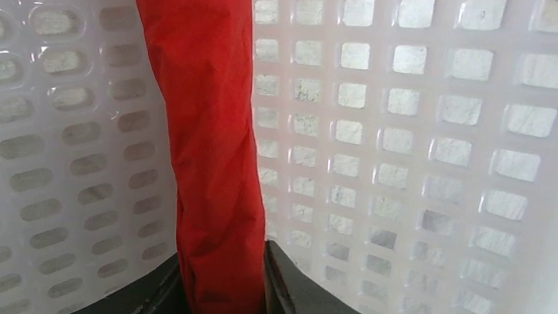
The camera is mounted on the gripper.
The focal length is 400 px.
How much left-right adjustment before the fingers are lined up with the white perforated plastic basket at pixel x=412, y=96?
(1) left by 4.7 cm
(2) right by 4.7 cm

2

